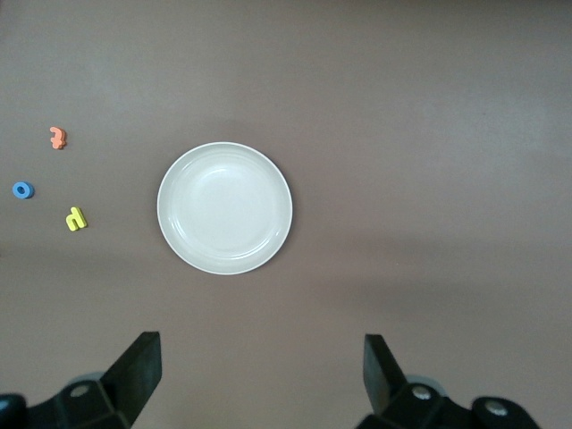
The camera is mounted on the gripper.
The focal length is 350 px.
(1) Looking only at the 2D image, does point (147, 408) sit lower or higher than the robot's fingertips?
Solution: lower
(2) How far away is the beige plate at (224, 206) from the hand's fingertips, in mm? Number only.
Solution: 382
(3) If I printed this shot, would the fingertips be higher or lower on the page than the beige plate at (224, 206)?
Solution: lower
